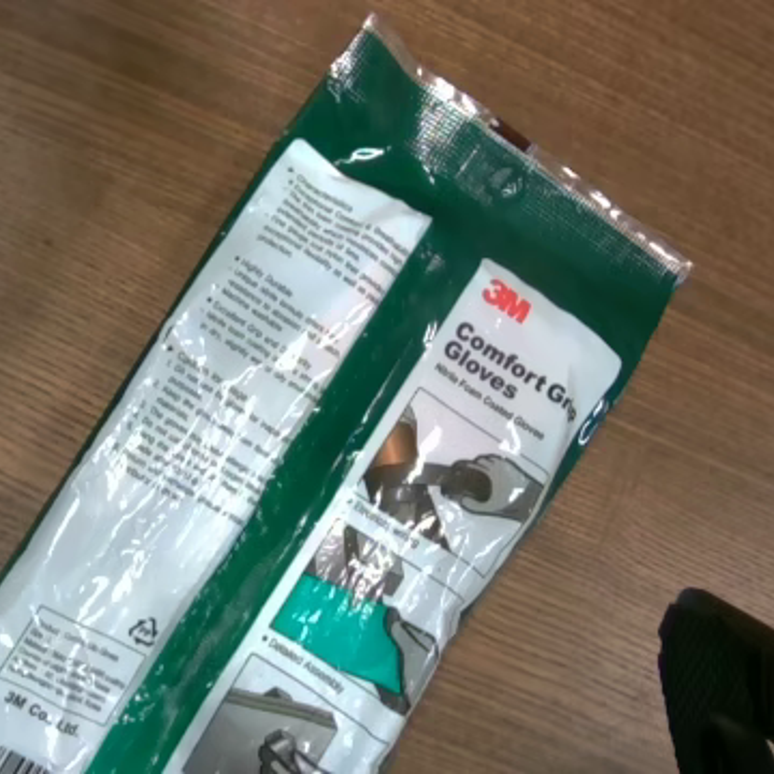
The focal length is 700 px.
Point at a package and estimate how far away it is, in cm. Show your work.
Position in the image: (366, 398)
Opposite edges: (122, 389), (465, 611)
Span in pixels = √((465 − 122)² + (611 − 389)²) = 409 px
Actual span ≈ 12.6 cm
Distance from the camera = focal length × actual span / span in pixels = 700 × 12.6 / 409 = 21.6 cm
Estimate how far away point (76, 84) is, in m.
0.221
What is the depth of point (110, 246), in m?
0.219
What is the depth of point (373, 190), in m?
0.231
